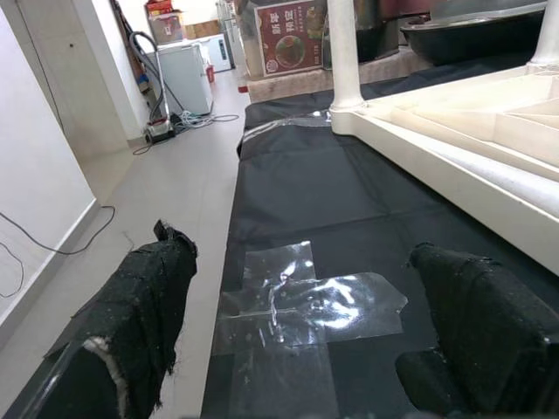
Measured from the camera, is the surface at (256, 63) farther than the surface at (390, 249)? -> Yep.
Can you tell how far the surface at (482, 371) is from the camera, in centimetres? Round it. -> 7
Guess how far the surface at (533, 129) is from the lens. I need it in centimetres. Round it. -> 36
